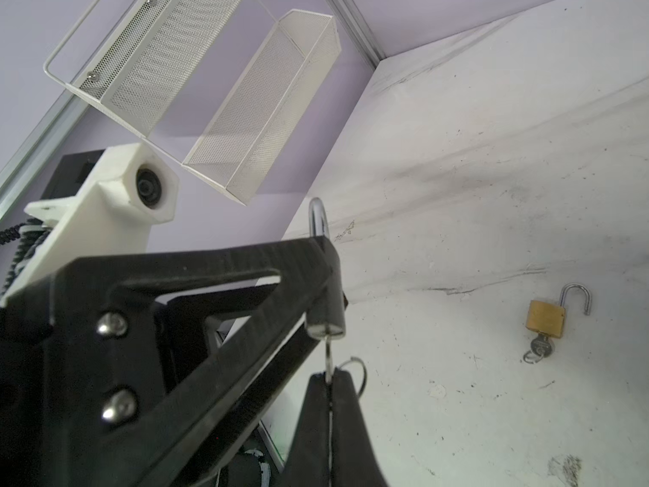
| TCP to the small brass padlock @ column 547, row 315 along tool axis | 12.4 cm |
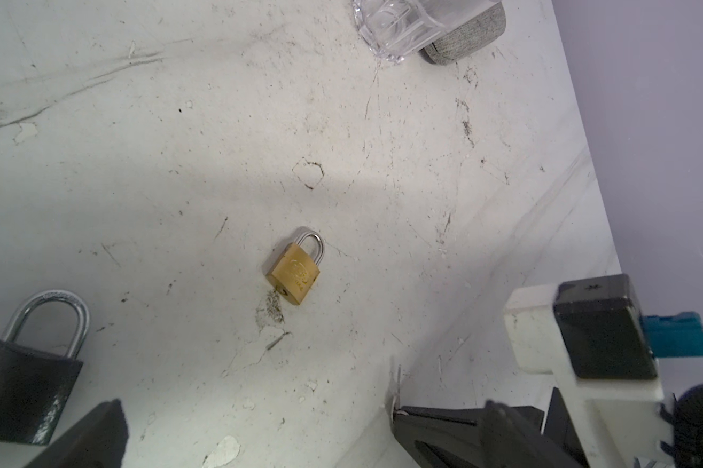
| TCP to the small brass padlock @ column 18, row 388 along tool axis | 3.1 cm |
